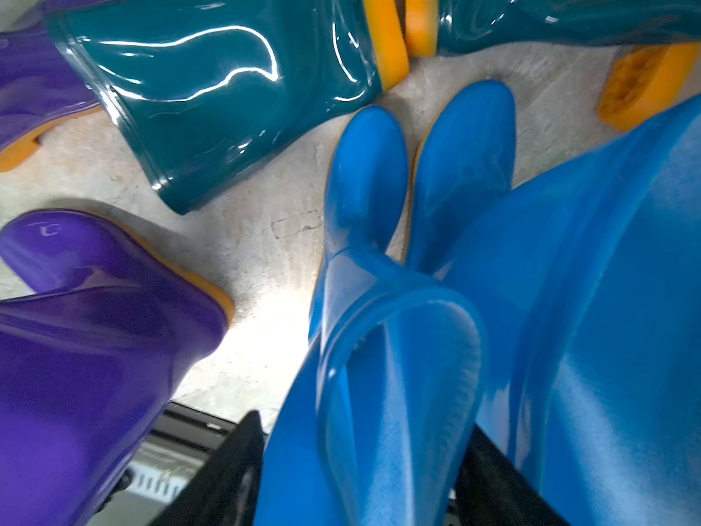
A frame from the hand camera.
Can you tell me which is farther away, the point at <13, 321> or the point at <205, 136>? point at <205, 136>
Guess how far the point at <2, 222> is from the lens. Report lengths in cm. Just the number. 32.9
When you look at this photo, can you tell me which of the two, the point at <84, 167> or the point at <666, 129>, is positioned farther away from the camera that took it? point at <84, 167>
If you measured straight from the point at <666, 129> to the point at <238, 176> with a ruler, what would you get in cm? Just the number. 32.0
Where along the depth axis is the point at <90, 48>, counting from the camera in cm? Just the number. 23.7
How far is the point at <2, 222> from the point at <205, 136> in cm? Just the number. 26.7
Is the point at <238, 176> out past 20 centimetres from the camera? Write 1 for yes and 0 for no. 1
